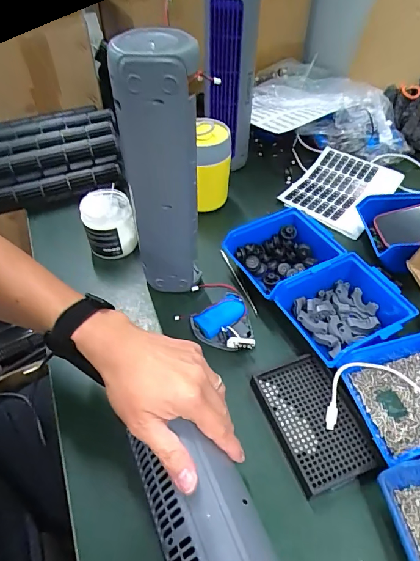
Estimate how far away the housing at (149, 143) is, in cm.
44.6
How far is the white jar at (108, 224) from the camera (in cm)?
59.4
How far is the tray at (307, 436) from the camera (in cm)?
42.4
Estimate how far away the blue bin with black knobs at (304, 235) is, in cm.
55.4
